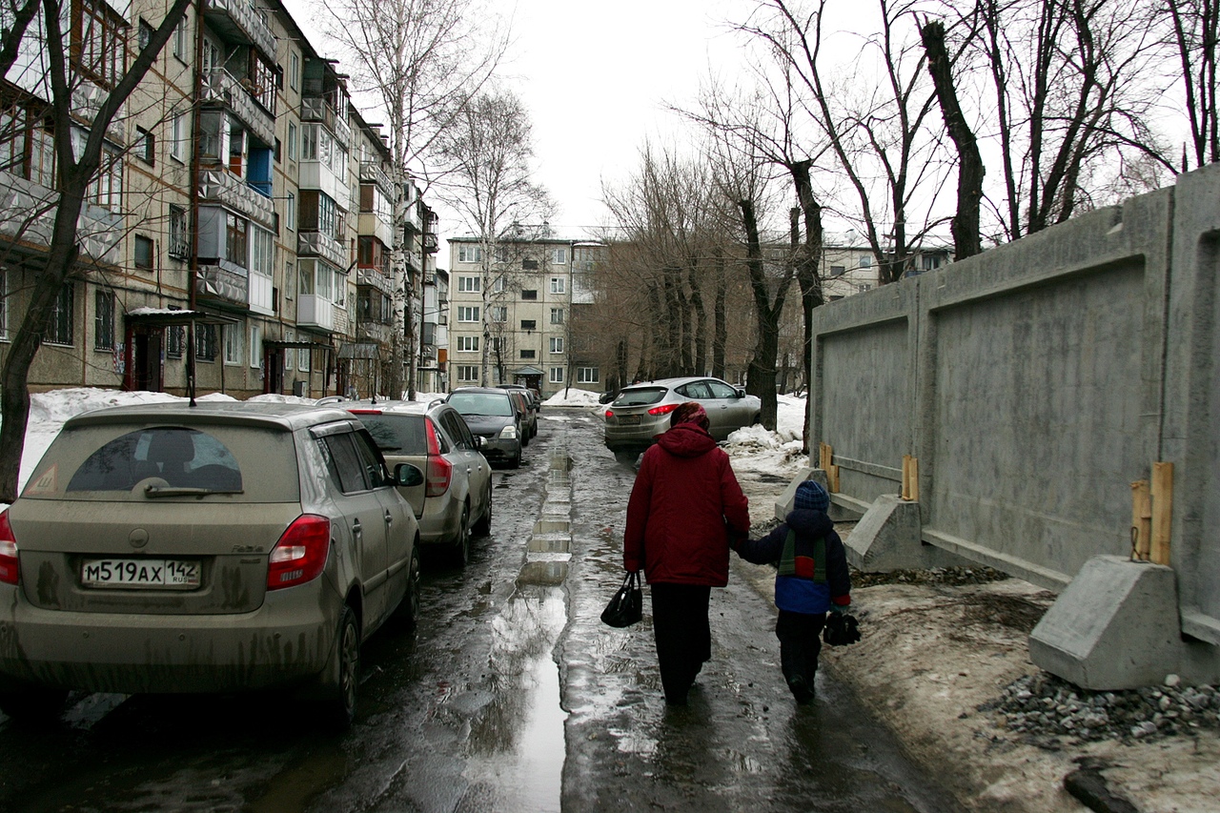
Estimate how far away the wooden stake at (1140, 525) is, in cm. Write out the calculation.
Edges: (1140, 479), (1141, 560)
Real size ≈ 38.6 cm
Size in the image = √((1141 - 1140)² + (560 - 479)²) = 81 px
Focal length ≈ 920 px
Depth = focal length · real size / size in the image = 920 · 38.6 / 81 = 438.4 cm
